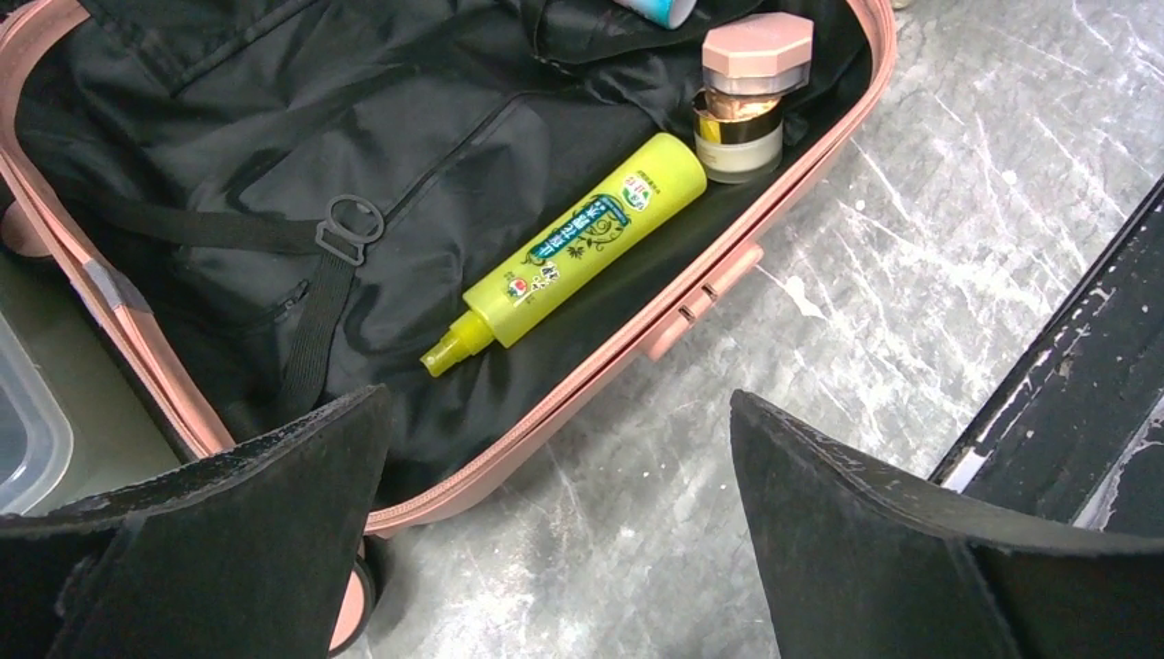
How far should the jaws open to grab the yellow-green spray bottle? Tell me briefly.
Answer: Approximately 4 centimeters.
